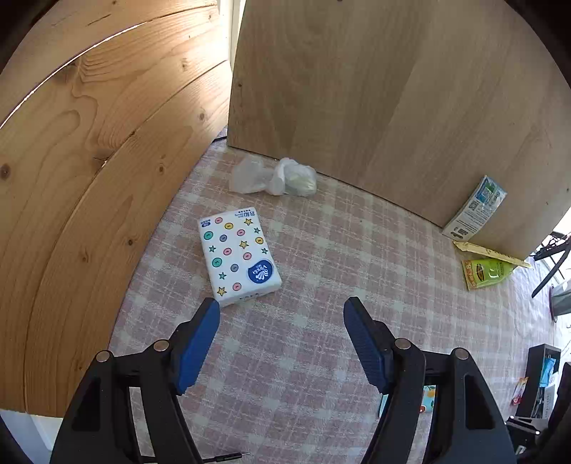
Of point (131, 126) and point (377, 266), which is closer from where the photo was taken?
point (131, 126)

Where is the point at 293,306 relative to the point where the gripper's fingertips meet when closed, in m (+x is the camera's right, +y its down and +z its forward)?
(0.010, 0.021, 0.054)

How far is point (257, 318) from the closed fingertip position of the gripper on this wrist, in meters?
0.058

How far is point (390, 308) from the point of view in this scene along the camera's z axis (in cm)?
19.4

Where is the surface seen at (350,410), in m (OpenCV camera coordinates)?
(0.061, 0.151, 0.147)

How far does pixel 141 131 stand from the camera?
141 millimetres

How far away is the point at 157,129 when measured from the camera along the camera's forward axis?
6.25 inches

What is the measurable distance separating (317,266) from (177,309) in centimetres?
13.3

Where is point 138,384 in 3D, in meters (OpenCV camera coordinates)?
(-0.056, 0.055, 0.058)

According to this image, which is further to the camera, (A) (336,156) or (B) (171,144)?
(A) (336,156)

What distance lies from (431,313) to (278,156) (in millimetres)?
257

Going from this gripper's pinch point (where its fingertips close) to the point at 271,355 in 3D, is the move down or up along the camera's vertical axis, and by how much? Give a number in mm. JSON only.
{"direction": "down", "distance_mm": 59}

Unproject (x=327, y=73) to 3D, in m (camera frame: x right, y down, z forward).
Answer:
(0.043, -0.158, 0.158)

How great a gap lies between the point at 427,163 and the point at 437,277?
0.446ft

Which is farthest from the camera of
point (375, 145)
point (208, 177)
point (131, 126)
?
point (208, 177)

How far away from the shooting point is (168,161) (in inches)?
7.40

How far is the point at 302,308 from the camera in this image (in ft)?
0.606

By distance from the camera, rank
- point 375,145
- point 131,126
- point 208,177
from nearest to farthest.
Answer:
point 131,126 < point 375,145 < point 208,177

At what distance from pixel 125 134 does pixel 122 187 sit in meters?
0.044

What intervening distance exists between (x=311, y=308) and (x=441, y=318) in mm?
164

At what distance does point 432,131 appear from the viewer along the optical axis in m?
0.164

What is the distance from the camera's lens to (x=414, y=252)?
0.742ft

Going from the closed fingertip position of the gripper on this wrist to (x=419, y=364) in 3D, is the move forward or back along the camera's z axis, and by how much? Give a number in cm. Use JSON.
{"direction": "back", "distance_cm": 7.4}

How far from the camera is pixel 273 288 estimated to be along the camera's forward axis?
0.552 ft

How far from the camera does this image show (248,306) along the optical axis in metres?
0.179

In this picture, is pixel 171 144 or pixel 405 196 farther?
pixel 405 196

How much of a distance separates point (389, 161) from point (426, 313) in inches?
6.82
